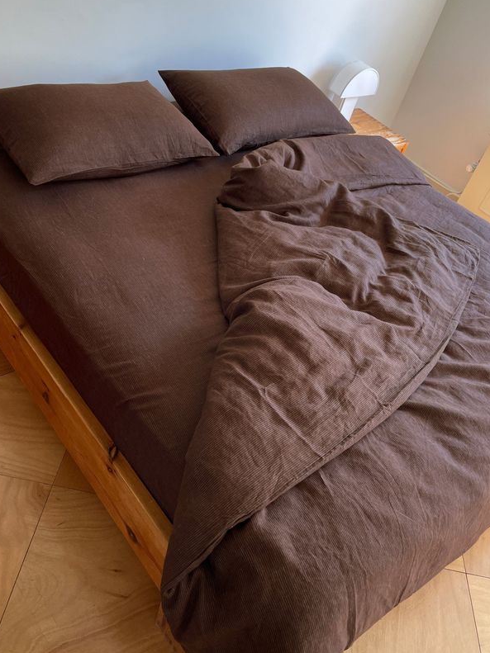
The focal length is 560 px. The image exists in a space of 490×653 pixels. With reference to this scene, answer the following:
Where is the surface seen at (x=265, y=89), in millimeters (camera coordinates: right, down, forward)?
(75, -868, 2026)

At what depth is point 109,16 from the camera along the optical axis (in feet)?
6.12

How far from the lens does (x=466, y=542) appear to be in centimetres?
118

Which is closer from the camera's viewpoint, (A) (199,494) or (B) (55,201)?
(A) (199,494)

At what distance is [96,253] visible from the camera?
4.47 ft

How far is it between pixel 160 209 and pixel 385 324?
71 cm

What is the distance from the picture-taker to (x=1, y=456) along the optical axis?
1.50 metres

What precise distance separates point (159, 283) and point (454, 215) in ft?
3.83

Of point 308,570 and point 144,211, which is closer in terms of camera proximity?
point 308,570

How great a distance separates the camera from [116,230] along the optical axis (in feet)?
4.76

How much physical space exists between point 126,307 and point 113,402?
23cm

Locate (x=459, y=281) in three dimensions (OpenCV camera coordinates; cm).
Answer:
(60, -13, 157)

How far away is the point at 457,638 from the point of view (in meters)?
1.45

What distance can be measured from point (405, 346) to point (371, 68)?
1.84m

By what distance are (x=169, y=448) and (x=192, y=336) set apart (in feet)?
0.91

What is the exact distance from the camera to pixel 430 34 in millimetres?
3093

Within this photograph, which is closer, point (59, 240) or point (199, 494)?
point (199, 494)

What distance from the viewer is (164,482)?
1.06 m

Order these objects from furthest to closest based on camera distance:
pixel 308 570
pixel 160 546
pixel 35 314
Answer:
1. pixel 35 314
2. pixel 160 546
3. pixel 308 570

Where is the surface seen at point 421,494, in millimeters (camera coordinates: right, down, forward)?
(335, 321, 1066)

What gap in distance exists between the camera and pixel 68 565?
1.34 m

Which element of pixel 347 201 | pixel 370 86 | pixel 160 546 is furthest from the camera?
pixel 370 86

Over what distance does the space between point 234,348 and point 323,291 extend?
31 cm
